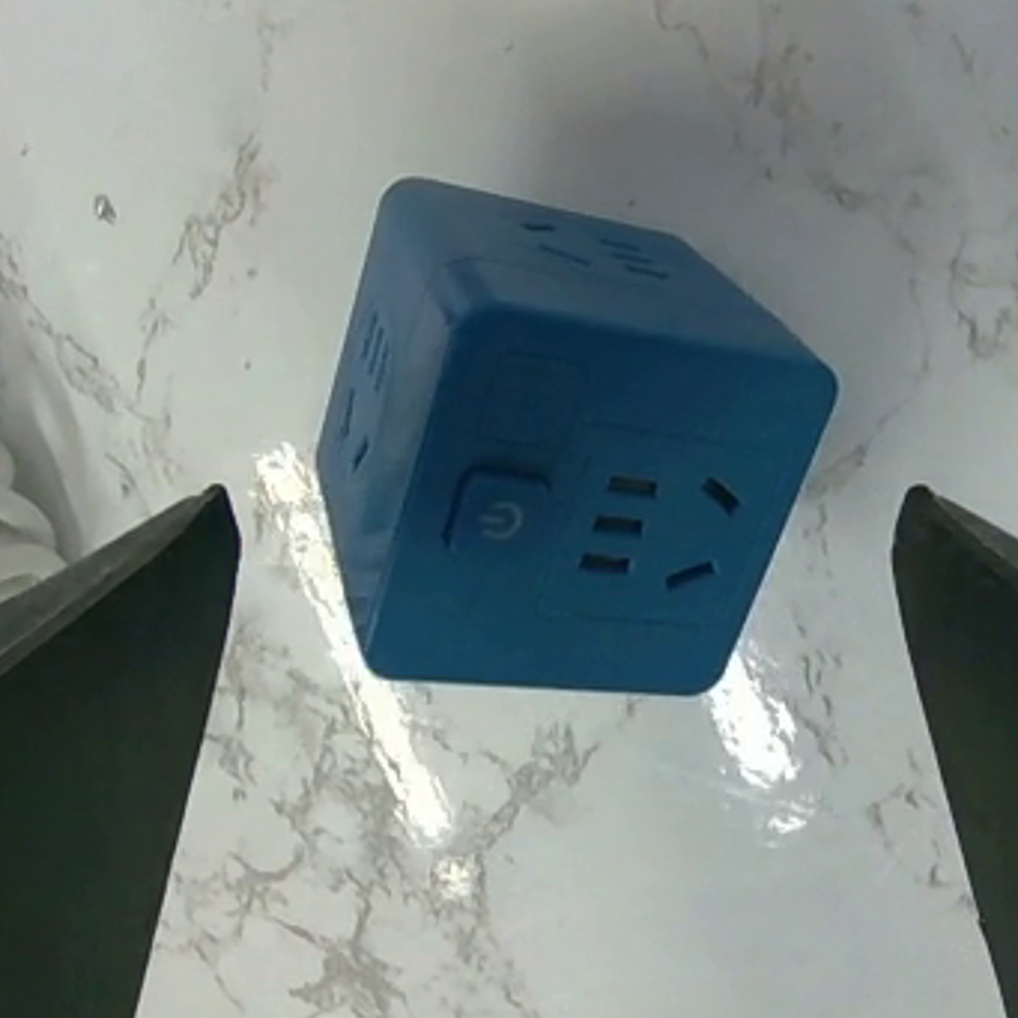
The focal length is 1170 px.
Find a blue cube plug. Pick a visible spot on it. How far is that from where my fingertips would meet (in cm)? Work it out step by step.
Where the fingertips would meet: at (561, 524), depth ≈ 14.9 cm
Blue cube plug: at (568, 431), depth ≈ 15.6 cm
Forward = object depth - fingertip depth = 15.6 - 14.9 = 0.7 cm
Right of the fingertips ≈ 0.1 cm
Down from the fingertips ≈ -1.1 cm
Total distance = √(forward² + right² + down²) = √(0.7² + 0.1² + (-1.1)²) = 1.3 cm
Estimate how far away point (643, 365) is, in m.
0.155
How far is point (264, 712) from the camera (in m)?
0.281
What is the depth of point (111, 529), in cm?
28.8
